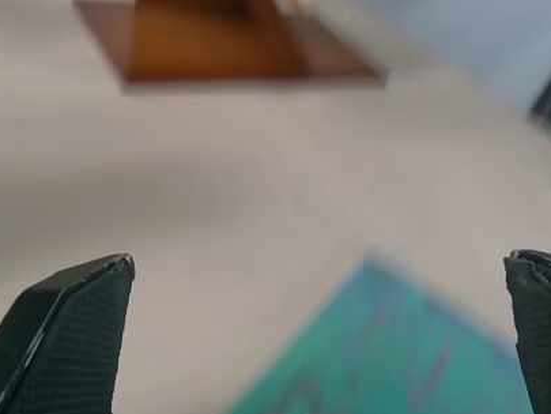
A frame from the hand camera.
(1) Need to know if the surface at (x=408, y=358) is further from the camera than the surface at (x=41, y=332).
Solution: Yes.
(2) Estimate how far from the lens the surface at (x=403, y=347) is. (Unit: mm)
Solution: The camera is 277 mm from the surface at (x=403, y=347).
(3) Where along the depth axis is the surface at (x=408, y=343), counting from the camera (mm)?
Solution: The surface at (x=408, y=343) sits about 281 mm away.
(4) Can you tell me whether the surface at (x=117, y=353) or the surface at (x=306, y=341) is closer to the camera?
Solution: It looks like the surface at (x=117, y=353) is nearer.
(5) Tell me how far into the scene the surface at (x=36, y=300) sits, measured from the camera. (Unit: mm)
Solution: Estimated at 75 mm.
(6) The surface at (x=408, y=343) from the surface at (x=36, y=300), distance (mm)?
Solution: Somewhere around 238 mm.
(7) The surface at (x=403, y=347) from the surface at (x=306, y=341), distance (mm)?
Solution: Straight line: 52 mm.
